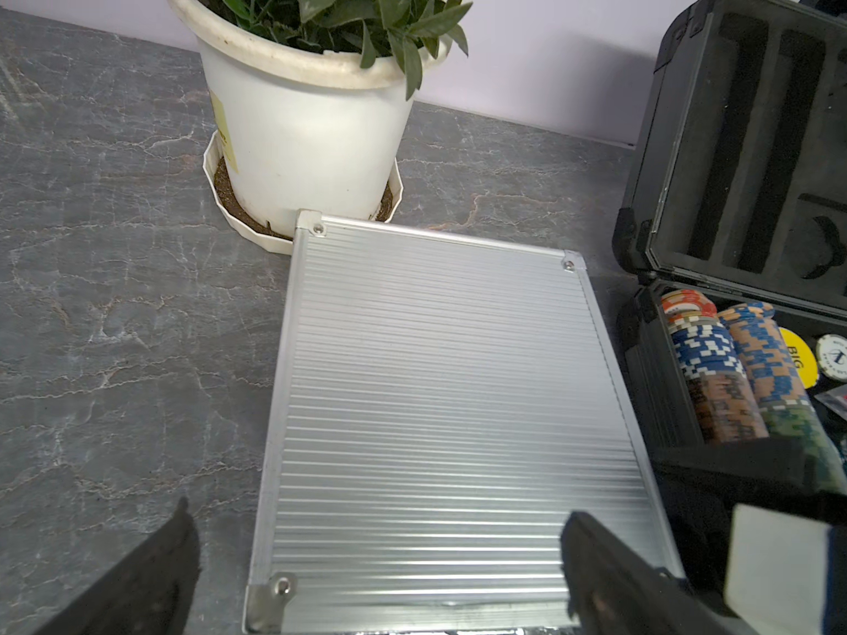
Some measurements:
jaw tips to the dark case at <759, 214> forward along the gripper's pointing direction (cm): 26.6
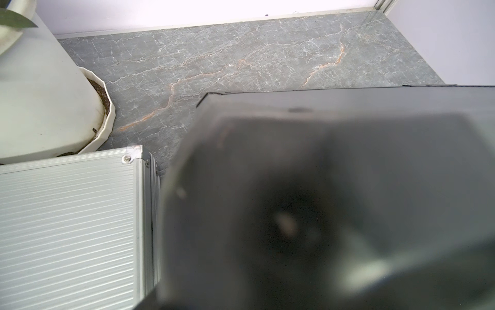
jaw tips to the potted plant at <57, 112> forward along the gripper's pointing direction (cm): 11.9
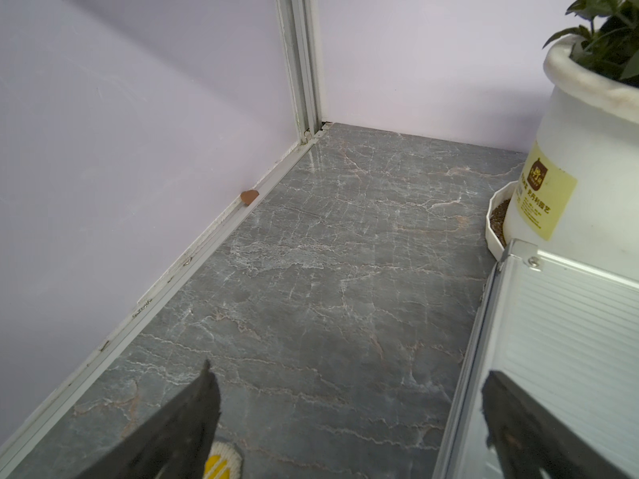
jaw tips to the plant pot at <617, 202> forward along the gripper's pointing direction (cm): 7.9
